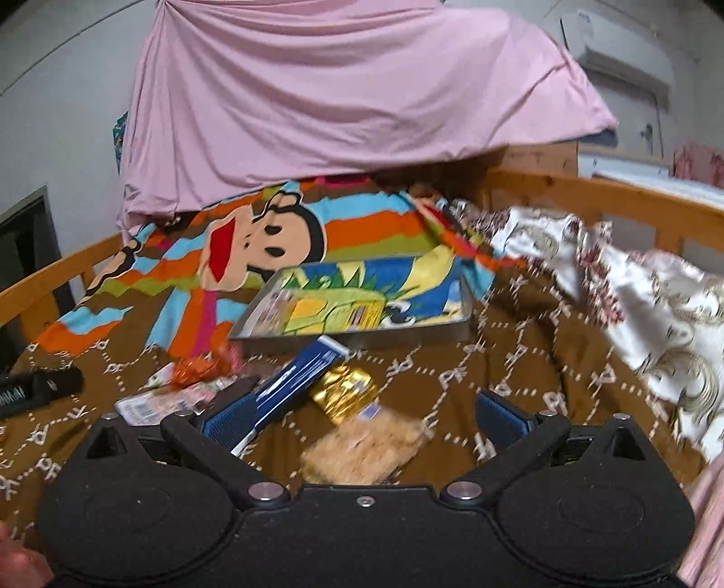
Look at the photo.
Need depth of the spot at pixel (235, 234) from the camera.
Answer:
75 centimetres
Need depth of the spot at pixel (112, 382) from the camera.
Answer:
36 centimetres
Need depth of the spot at pixel (249, 221) from the camera.
Answer:
78 centimetres
